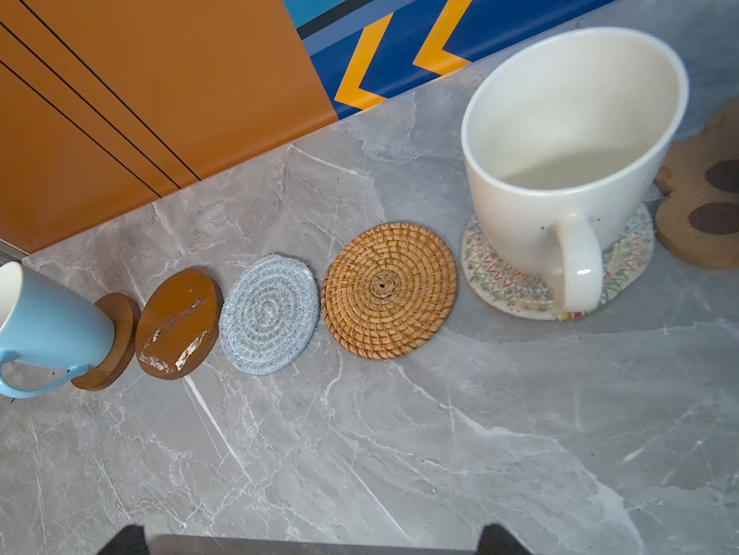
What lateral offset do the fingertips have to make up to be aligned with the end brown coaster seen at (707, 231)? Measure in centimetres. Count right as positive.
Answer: +22.0
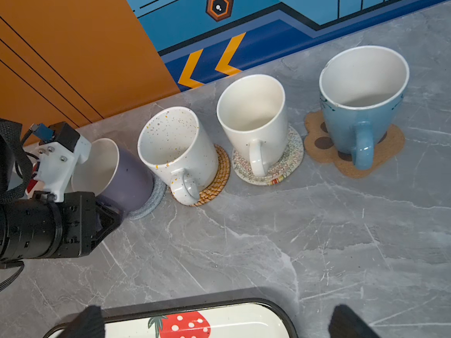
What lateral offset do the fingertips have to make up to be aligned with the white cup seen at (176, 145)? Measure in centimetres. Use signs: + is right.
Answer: -6.5
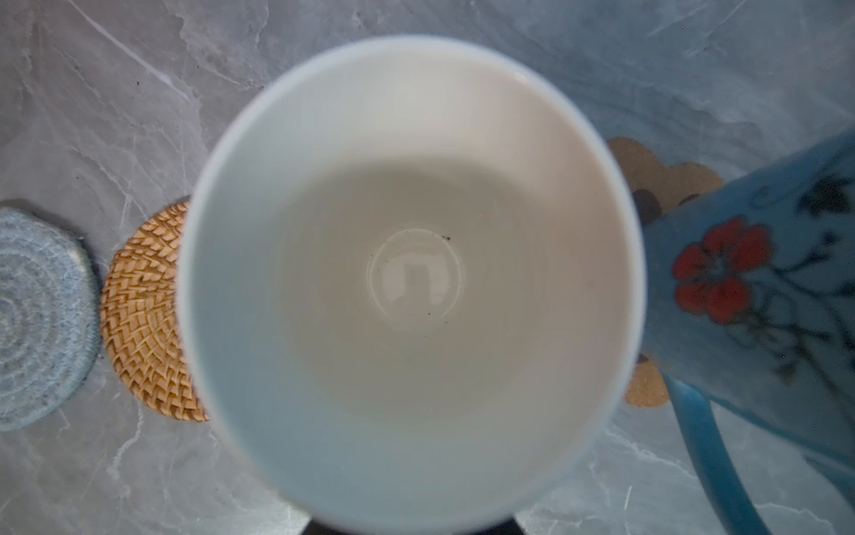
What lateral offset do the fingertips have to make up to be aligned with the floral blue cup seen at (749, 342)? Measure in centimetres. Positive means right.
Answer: +7.8
